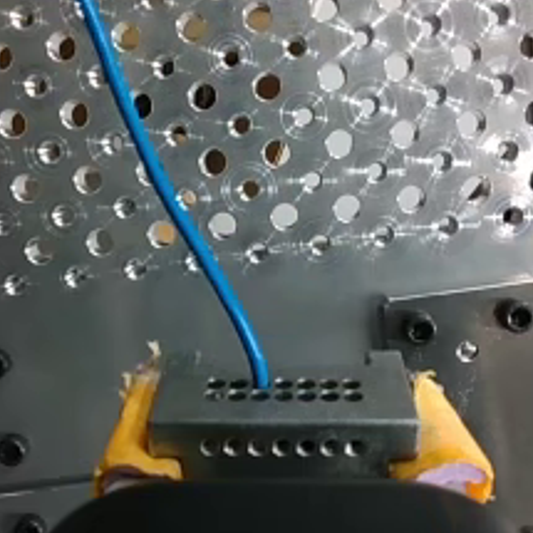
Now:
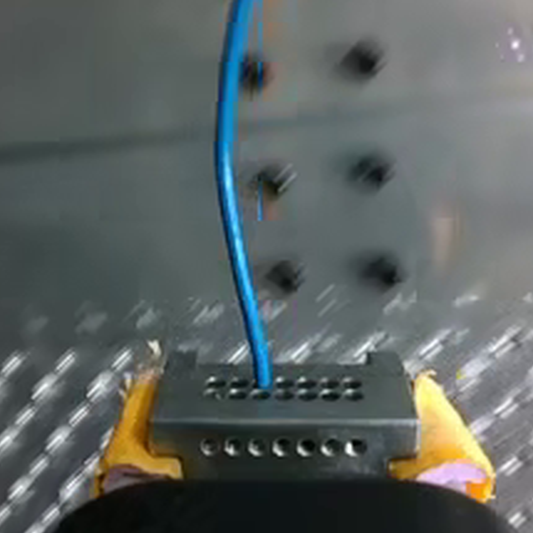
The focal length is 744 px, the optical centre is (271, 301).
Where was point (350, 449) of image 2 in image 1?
moved
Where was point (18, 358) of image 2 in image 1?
out of view
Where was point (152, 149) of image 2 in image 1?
out of view
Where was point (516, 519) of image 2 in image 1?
out of view
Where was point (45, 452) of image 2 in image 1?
out of view
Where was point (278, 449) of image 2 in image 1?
moved
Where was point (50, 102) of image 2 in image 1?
out of view
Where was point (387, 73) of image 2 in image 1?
[26, 462]
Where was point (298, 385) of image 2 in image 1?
on the gripper
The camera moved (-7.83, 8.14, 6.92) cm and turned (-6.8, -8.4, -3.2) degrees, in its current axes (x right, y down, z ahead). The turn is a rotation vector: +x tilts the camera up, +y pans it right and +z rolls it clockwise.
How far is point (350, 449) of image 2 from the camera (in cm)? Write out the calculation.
Match in image 1: it moved, so can't triangulate
Depth by eye ≈ 11.1 cm
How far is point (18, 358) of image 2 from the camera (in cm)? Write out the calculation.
Match in image 1: out of view, so can't triangulate
Depth by eye ≈ 25.2 cm
